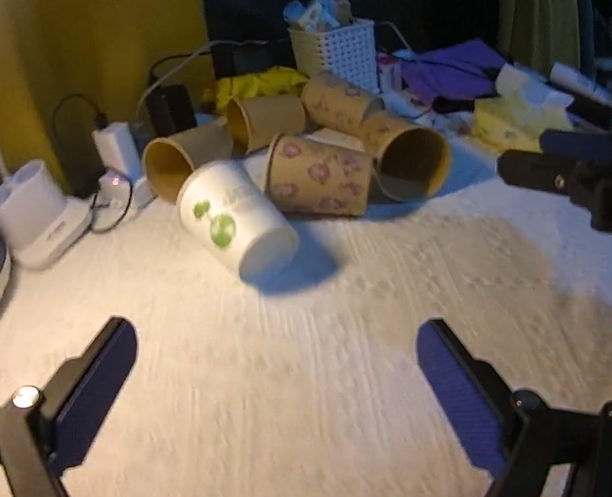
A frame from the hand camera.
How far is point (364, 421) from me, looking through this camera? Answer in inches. ~7.3 in.
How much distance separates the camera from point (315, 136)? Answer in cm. ~44.4 cm.
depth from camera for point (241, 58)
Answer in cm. ~51.0 cm.
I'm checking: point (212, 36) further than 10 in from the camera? Yes.
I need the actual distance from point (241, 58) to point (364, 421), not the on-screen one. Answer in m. ~0.529 m.
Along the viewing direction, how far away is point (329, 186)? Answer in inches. ~11.2 in.
